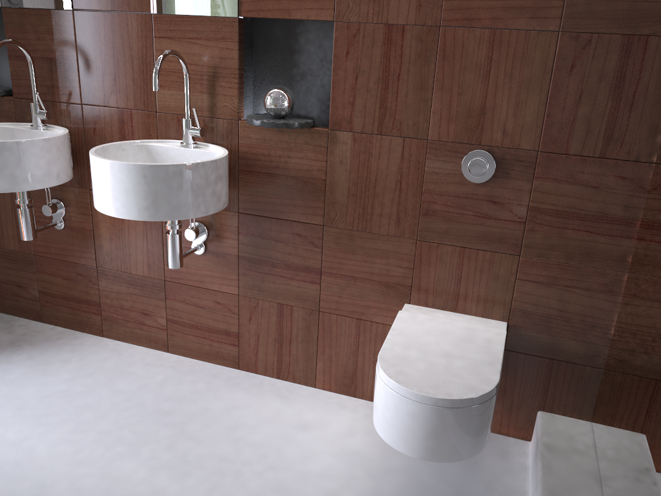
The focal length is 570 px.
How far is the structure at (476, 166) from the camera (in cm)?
167.5
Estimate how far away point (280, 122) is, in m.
1.841
